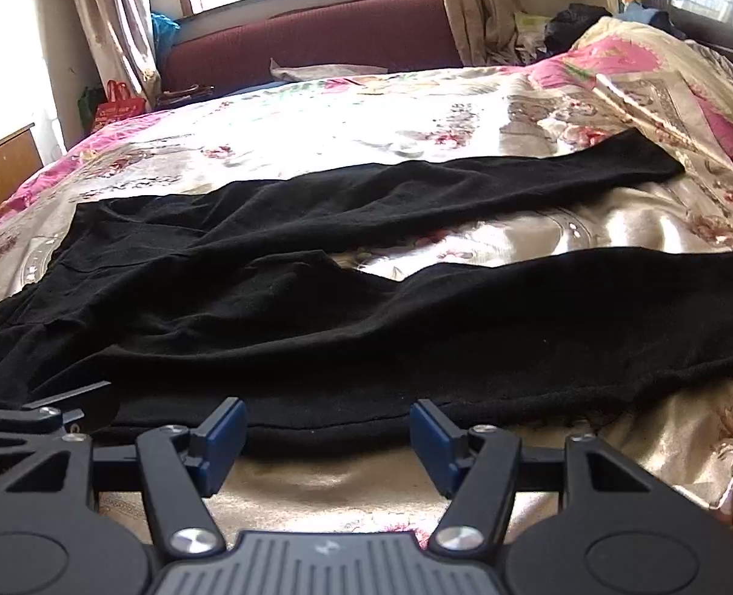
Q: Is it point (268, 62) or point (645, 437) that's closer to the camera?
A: point (645, 437)
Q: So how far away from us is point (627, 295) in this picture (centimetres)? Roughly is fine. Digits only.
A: 30
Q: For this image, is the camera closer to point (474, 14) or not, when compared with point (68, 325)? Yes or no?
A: no
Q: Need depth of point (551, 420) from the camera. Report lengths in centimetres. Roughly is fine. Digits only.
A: 23
